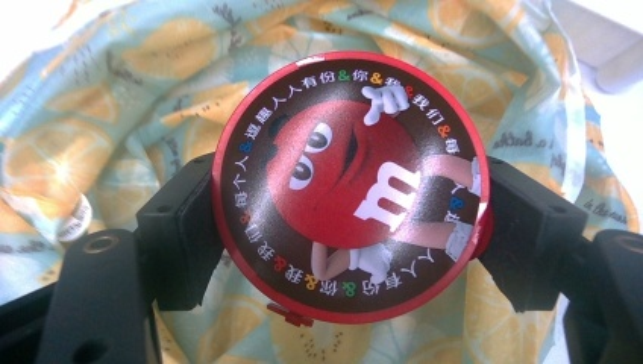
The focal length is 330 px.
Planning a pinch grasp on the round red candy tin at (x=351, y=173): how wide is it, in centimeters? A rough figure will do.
7 cm
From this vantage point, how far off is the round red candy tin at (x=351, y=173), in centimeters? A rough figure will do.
9 cm
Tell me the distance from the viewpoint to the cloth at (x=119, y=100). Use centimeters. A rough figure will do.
16 cm
